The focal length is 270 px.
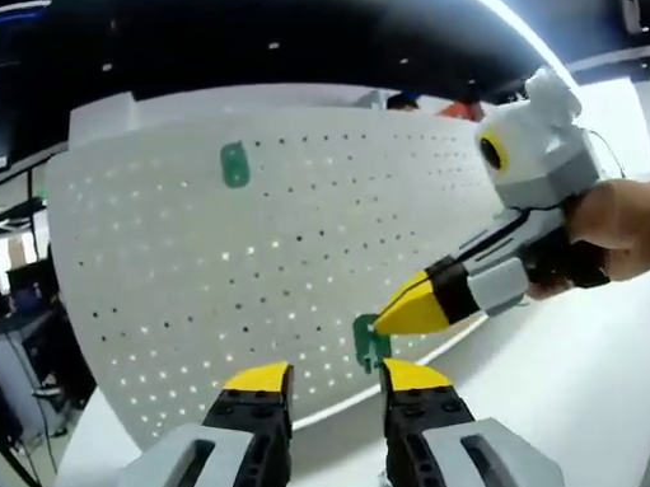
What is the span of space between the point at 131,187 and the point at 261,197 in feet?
0.434

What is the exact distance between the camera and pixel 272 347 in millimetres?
271

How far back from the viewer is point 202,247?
0.779 feet

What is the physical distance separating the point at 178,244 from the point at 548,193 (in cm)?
28.4

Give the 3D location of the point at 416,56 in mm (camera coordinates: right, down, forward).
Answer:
(1070, -2208, 2507)

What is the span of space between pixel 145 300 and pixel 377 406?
29.6 centimetres

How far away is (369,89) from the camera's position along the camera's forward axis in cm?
304.8

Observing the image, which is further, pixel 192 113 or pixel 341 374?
pixel 192 113

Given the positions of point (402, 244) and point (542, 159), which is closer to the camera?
point (542, 159)

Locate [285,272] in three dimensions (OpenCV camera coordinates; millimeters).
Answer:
(-40, 30, 273)

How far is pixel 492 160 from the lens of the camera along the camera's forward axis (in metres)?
0.139

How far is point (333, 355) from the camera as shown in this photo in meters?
0.302

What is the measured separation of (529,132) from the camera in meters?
0.103

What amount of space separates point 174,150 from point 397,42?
3.013 meters

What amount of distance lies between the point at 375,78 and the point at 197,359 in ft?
11.385

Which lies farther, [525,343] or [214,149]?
[525,343]

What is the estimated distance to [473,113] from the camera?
3.913 metres

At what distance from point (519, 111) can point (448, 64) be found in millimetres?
3734

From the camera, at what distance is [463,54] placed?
246.5cm

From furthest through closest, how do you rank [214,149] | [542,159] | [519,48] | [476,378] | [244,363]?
[519,48] > [476,378] > [244,363] > [214,149] > [542,159]

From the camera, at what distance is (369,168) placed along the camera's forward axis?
31.1 centimetres

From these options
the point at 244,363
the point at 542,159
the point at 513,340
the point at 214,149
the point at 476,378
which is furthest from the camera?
the point at 513,340

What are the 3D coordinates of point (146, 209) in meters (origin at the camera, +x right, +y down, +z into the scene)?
(-0.167, -0.031, 0.212)
